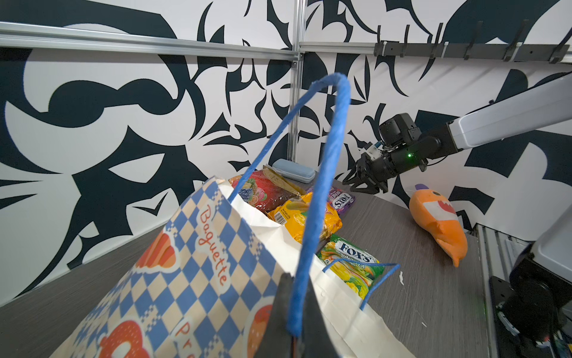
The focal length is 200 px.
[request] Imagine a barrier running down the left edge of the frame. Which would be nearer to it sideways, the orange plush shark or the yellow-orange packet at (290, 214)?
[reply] The yellow-orange packet.
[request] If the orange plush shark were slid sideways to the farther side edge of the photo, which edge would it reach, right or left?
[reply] Left.
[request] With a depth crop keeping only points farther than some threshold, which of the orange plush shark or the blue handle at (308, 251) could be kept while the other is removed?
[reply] The orange plush shark.
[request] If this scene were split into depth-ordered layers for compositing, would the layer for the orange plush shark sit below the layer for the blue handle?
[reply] Yes.
